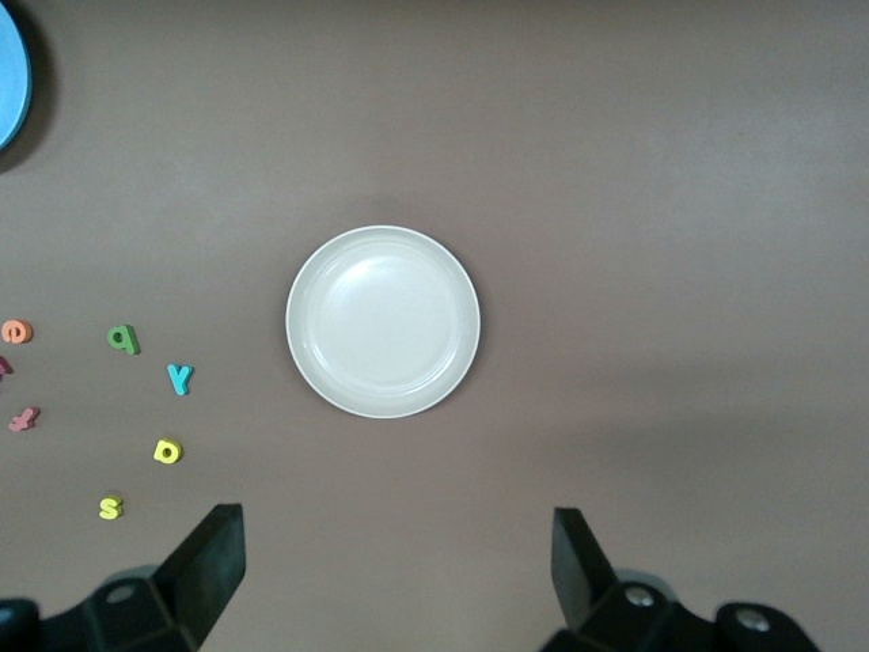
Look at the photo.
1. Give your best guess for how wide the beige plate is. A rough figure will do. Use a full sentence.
The beige plate has a width of 201 mm.
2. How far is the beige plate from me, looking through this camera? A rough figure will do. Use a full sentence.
In this image, the depth of the beige plate is roughly 557 mm.
